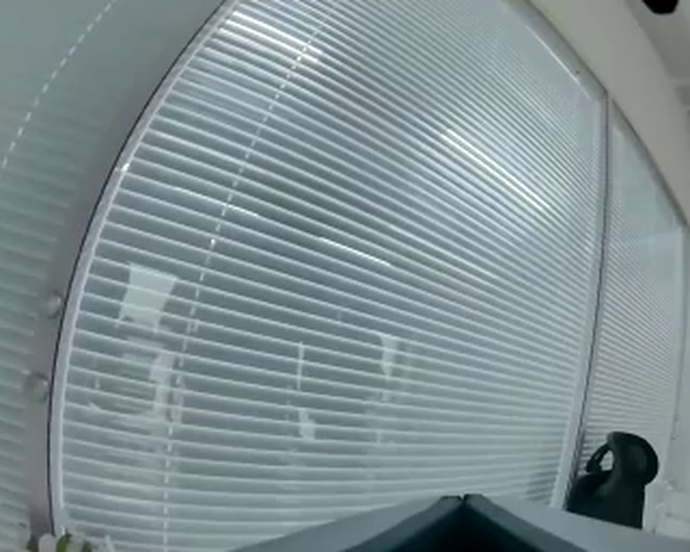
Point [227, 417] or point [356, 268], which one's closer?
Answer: Point [227, 417].
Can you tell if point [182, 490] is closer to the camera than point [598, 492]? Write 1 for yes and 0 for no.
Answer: 1
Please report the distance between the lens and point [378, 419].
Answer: 50.6 centimeters.
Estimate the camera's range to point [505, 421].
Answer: 60.1 centimeters.
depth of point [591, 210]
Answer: 82.9 centimeters.
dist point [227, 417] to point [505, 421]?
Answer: 55.4 centimeters.
